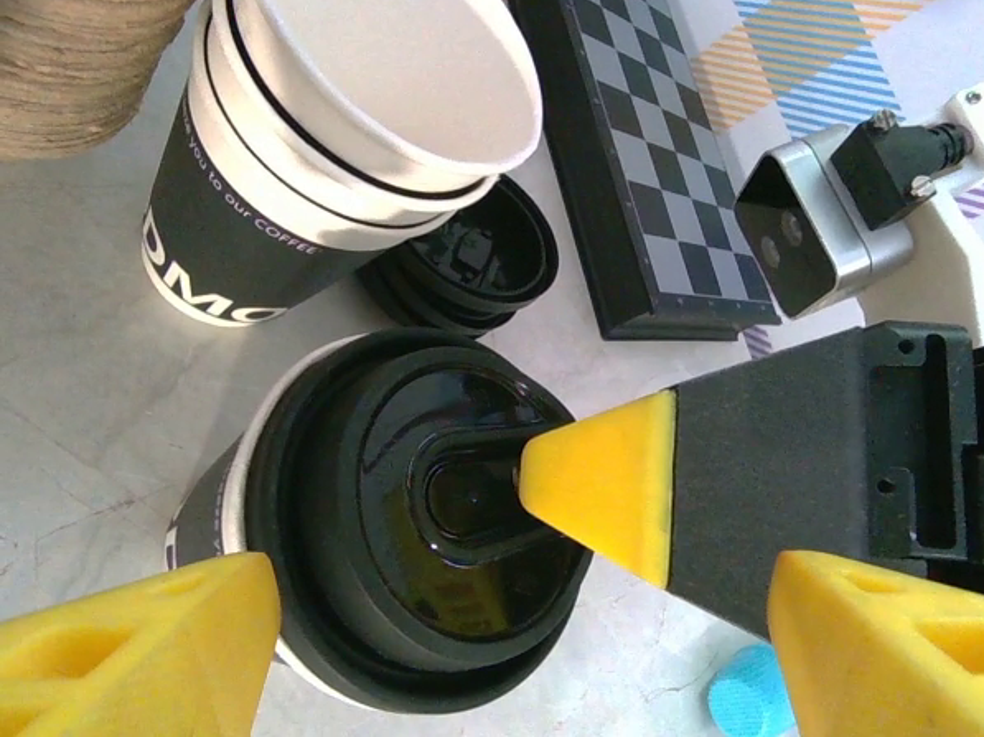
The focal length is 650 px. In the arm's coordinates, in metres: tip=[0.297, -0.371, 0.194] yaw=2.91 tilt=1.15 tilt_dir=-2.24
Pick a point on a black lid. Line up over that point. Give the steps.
Black lid: at (414, 523)
Going straight down, the gripper lands at: (350, 620)
Gap right in the picture ≈ 0.011 m
Gap up in the picture ≈ 0.020 m
Picture right, in the arm's axes = (cos(yaw), sin(yaw)) = (cos(2.91), sin(2.91)) = (-0.973, 0.230)
Picture up, in the arm's axes = (-sin(yaw), cos(yaw)) = (-0.230, -0.973)
Move = gap right * picture right + gap up * picture up = 0.011 * (-0.973, 0.230) + 0.020 * (-0.230, -0.973) = (-0.015, -0.017) m
New position = tip + move = (0.297, -0.371) + (-0.015, -0.017) = (0.282, -0.388) m
Length of the move = sqrt((-0.015)^2 + (-0.017)^2) = 0.023 m
Lined up before moving (within 0.02 m)? 0.023 >= 0.02, so no
